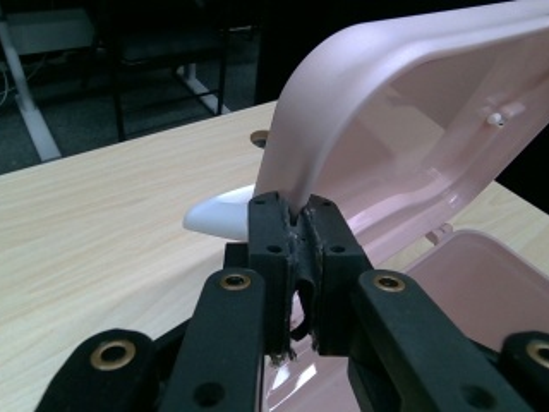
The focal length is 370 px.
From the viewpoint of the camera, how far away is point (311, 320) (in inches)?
3.34

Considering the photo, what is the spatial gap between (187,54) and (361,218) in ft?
4.006

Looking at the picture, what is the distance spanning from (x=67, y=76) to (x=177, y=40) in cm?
85.0

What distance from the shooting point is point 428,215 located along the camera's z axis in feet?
0.847

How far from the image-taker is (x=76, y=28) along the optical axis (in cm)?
139.9

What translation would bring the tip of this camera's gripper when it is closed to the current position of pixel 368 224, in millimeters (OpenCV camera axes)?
(49, 4, 105)

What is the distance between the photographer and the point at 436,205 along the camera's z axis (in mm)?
259

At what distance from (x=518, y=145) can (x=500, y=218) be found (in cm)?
30.1

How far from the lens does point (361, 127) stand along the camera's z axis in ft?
0.544

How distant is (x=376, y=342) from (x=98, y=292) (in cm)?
32.9

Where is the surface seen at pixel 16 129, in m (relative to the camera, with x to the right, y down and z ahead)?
(-1.041, -0.308, 1.434)

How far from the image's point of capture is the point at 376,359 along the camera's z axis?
7.0 cm

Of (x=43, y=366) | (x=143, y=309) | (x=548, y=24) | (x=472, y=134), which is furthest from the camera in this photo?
(x=143, y=309)

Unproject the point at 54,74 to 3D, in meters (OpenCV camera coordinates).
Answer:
(-1.066, -0.635, 1.730)

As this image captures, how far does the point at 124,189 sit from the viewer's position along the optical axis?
1.419 ft

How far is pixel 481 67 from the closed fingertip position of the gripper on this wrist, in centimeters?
14.5

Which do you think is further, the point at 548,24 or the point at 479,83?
the point at 479,83

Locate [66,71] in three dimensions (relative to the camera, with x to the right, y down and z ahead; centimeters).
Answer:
(-103.3, -66.8, 177.6)

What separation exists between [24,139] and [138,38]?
2.082ft

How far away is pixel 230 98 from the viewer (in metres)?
1.844

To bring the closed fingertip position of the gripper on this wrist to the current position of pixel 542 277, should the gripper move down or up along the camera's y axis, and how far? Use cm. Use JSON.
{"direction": "down", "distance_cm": 4.3}

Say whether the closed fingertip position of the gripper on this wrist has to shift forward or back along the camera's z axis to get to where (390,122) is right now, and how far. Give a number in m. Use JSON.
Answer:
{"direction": "forward", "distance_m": 0.065}

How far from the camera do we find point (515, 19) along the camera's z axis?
0.453 feet

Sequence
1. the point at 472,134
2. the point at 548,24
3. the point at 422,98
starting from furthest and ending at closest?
the point at 472,134 → the point at 422,98 → the point at 548,24

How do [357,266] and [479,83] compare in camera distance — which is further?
[479,83]

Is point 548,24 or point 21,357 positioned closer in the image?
point 548,24

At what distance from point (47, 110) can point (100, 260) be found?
151.1cm
